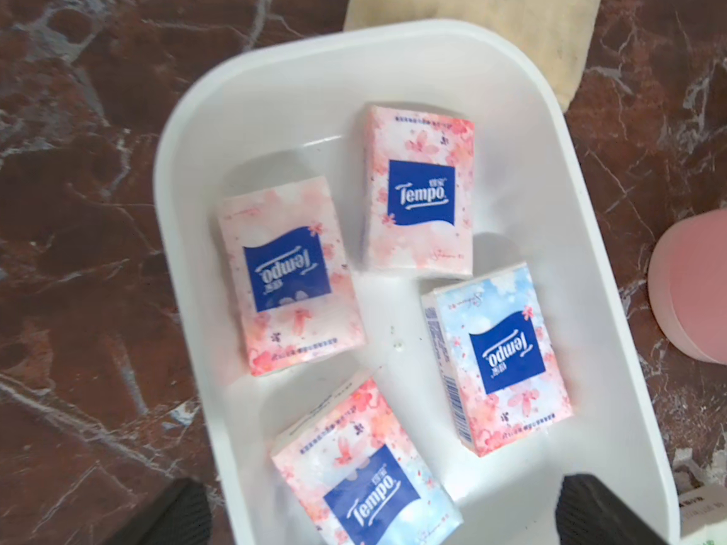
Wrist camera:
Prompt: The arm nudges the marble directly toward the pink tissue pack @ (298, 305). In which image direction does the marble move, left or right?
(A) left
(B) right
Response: (B) right

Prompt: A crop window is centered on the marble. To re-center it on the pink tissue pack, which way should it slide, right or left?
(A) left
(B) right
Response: (B) right

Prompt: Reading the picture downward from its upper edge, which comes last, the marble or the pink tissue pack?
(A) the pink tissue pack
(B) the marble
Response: (A) the pink tissue pack

